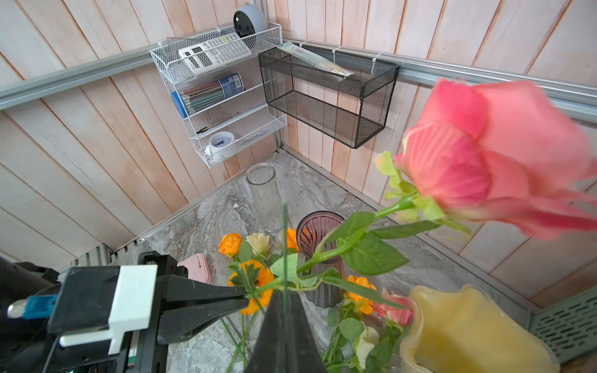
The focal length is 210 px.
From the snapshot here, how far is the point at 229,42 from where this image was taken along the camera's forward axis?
51.1 centimetres

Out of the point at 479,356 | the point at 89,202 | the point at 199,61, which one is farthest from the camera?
the point at 89,202

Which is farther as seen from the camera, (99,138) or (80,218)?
(80,218)

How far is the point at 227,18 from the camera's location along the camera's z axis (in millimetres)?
581

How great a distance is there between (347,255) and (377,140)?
471mm

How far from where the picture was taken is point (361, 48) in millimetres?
467

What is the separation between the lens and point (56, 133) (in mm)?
482

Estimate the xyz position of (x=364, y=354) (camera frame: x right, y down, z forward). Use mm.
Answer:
(143, 292, 382)

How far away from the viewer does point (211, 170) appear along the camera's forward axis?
0.77 m

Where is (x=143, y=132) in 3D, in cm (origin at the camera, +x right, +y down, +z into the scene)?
(-40.1, -13.3, 58.4)

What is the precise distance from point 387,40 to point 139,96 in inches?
23.84

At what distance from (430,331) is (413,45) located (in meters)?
0.45

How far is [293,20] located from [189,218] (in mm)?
645

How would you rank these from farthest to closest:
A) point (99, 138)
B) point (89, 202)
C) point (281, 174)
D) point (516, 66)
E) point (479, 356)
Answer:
point (281, 174)
point (89, 202)
point (99, 138)
point (516, 66)
point (479, 356)

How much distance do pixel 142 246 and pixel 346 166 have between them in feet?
2.24

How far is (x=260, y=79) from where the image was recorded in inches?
25.81

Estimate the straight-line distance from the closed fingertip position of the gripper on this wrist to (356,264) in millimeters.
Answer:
94

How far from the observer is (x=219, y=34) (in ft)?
1.83

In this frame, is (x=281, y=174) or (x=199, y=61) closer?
(x=199, y=61)

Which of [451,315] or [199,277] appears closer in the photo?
[451,315]

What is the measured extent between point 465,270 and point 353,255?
0.52 meters

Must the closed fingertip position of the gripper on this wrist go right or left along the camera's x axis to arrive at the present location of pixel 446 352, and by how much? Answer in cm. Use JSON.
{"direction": "right", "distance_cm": 22.5}

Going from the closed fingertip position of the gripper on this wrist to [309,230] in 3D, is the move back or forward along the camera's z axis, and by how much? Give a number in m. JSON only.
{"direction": "forward", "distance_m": 0.294}

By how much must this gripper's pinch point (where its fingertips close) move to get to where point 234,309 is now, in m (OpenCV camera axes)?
(-0.051, 0.064, 0.108)

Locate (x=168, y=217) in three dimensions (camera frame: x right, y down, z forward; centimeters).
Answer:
(-41.3, 11.0, 72.8)

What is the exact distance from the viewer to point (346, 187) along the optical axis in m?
0.73

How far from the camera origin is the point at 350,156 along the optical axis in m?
0.67
